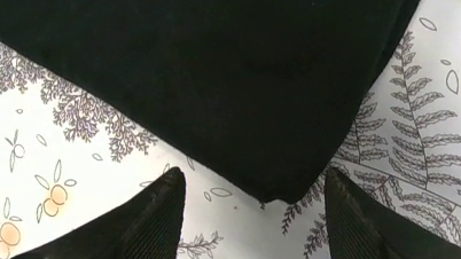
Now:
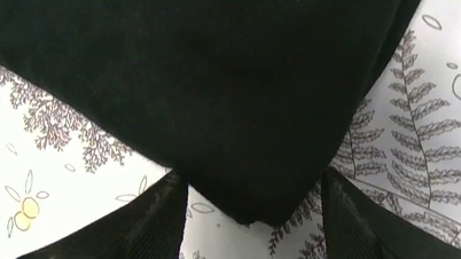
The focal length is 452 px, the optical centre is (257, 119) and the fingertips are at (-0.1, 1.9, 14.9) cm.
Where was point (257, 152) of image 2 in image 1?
[272, 140]
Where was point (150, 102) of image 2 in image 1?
[182, 93]
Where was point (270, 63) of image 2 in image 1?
[284, 60]
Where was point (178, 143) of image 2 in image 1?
[205, 131]
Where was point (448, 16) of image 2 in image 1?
[442, 19]
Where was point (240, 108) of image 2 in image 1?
[257, 100]
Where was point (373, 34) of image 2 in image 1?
[377, 35]
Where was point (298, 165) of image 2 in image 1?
[309, 151]
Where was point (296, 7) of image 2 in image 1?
[311, 10]
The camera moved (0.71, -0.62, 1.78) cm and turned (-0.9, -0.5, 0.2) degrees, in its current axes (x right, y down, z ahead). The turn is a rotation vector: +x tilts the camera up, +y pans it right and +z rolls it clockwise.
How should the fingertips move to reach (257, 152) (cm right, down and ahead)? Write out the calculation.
Match in image 1: (272, 140)
Lens distortion: small
Without the rotation = (272, 140) rotated by (0.9, 0.5, -0.2) degrees = (276, 133)
Parallax in x = 276 − 257 = 19 px
Pixels from centre = 276 − 257 = 19 px
Depth = (focal length × move right − pixels from centre × move ahead) ÷ parallax = (452 × 0.71 − 19 × 1.78) ÷ 19 = (320.92 − 33.82) ÷ 19 = 287.1 ÷ 19 = 15.1 cm
Right of the camera = (x − centre x) × depth ÷ focal length = (257 − 257) × 15.1 ÷ 452 = 0.0 cm
Down from the camera = (y − centre y) × depth ÷ focal length = (152 − 119) × 15.1 ÷ 452 = 1.1 cm
From the fingertips = (right, down, depth) − fingertips = (0.0, 1.1, 15.1) − (-0.1, 1.9, 14.9) = (0.1, -0.8, 0.2) cm
Would the fingertips close on that exact spot? maybe
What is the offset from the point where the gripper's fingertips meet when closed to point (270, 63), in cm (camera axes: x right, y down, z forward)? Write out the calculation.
Match in image 1: (284, 60)
Lens distortion: small
Without the rotation = (284, 60) rotated by (0.9, 0.5, -0.2) degrees = (288, 53)
Parallax in x = 288 − 270 = 18 px
Pixels from centre = 288 − 257 = 31 px
Depth = (focal length × move right − pixels from centre × move ahead) ÷ parallax = (452 × 0.71 − 31 × 1.78) ÷ 18 = (320.92 − 55.18) ÷ 18 = 265.74 ÷ 18 = 14.8 cm
Right of the camera = (x − centre x) × depth ÷ focal length = (270 − 257) × 14.8 ÷ 452 = 0.4 cm
Down from the camera = (y − centre y) × depth ÷ focal length = (63 − 119) × 14.8 ÷ 452 = -1.8 cm
From the fingertips = (right, down, depth) − fingertips = (0.4, -1.8, 14.8) − (-0.1, 1.9, 14.9) = (0.5, -3.7, -0.1) cm
Would the fingertips close on that exact spot? no
